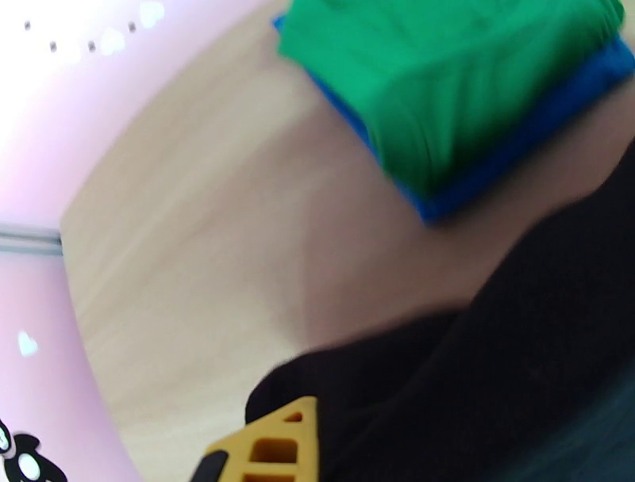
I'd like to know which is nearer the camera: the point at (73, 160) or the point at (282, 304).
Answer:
point at (282, 304)
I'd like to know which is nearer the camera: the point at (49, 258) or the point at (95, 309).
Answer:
point at (95, 309)
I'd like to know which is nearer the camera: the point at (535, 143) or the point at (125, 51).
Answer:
point at (535, 143)
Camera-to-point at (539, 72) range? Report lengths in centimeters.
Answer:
12.9
